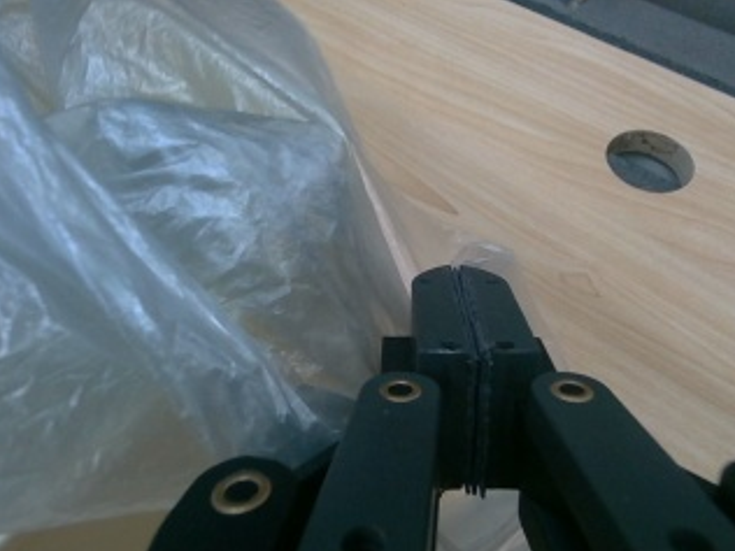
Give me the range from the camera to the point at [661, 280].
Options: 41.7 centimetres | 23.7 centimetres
23.7 centimetres

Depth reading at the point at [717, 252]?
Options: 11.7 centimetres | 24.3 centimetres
24.3 centimetres

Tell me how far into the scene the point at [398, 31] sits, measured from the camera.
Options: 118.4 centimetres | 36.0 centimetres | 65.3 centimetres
36.0 centimetres

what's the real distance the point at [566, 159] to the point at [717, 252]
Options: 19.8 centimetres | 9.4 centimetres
9.4 centimetres

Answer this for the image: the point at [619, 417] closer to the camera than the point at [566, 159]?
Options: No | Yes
Yes

